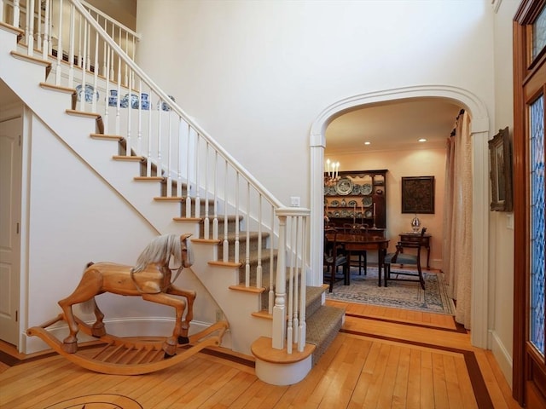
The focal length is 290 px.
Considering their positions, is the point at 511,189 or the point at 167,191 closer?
the point at 511,189

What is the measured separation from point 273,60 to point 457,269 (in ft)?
11.3

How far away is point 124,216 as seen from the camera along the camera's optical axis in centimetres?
274

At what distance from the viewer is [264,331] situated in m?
2.34

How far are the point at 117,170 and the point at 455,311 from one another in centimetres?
399

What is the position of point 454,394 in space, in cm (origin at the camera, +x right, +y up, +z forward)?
(121, -127, 196)

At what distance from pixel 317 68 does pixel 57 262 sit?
3.22 meters

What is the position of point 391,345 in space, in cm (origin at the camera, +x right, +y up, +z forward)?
(108, -129, 267)

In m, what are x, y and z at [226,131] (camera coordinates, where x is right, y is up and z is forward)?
(-0.60, 0.94, 3.77)

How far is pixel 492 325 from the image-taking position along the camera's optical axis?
8.32 feet

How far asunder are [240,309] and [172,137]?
2.27 m

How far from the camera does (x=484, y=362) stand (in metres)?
2.36

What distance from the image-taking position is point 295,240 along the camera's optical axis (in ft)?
6.78

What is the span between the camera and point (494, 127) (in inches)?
100

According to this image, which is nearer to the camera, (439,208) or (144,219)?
(144,219)

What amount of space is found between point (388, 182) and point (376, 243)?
276 cm

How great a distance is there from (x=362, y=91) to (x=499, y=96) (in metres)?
1.19

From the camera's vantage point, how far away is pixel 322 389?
1.99 metres

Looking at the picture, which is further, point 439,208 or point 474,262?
point 439,208

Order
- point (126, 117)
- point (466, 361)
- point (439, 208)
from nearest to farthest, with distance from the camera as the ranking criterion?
1. point (466, 361)
2. point (126, 117)
3. point (439, 208)

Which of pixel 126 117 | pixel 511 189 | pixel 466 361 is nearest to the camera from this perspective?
pixel 511 189

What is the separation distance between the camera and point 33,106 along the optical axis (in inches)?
95.1

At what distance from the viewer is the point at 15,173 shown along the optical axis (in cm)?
255
